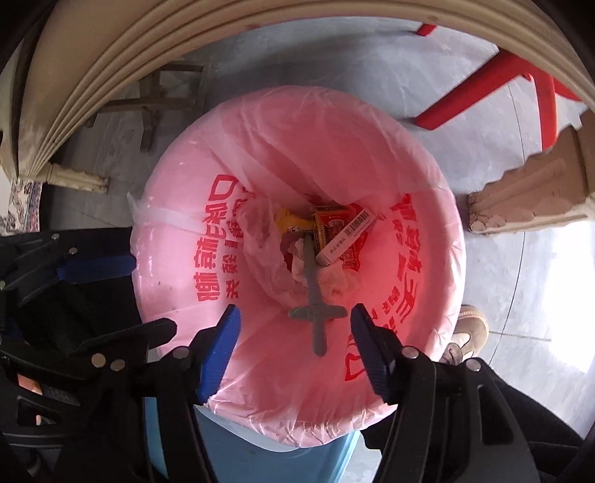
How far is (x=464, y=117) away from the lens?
0.31 metres

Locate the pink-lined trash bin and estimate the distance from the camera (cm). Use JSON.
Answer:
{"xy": [179, 208], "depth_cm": 20.4}

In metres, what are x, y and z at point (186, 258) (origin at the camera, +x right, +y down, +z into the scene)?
(-0.119, 0.009, 0.234)

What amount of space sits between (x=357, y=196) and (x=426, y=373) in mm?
204

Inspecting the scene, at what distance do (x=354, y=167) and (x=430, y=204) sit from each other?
0.281ft

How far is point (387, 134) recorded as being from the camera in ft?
0.37

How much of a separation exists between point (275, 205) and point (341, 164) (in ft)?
0.43

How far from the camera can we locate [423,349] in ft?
0.35

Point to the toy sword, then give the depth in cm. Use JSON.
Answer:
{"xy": [314, 301], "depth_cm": 27.2}

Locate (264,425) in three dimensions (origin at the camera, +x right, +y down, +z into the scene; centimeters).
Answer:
(-2.2, 13.0, 13.4)

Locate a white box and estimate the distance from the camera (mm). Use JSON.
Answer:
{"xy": [346, 234], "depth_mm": 275}

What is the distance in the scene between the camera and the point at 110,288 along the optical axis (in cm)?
21.9

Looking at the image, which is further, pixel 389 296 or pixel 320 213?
pixel 320 213

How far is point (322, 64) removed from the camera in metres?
0.40

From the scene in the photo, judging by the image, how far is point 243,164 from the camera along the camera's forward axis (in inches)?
8.33

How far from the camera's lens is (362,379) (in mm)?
143

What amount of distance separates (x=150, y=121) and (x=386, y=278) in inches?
30.57

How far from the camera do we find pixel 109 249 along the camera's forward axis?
0.24m

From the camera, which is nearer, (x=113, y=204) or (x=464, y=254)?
(x=464, y=254)

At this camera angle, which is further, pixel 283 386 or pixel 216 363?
pixel 283 386
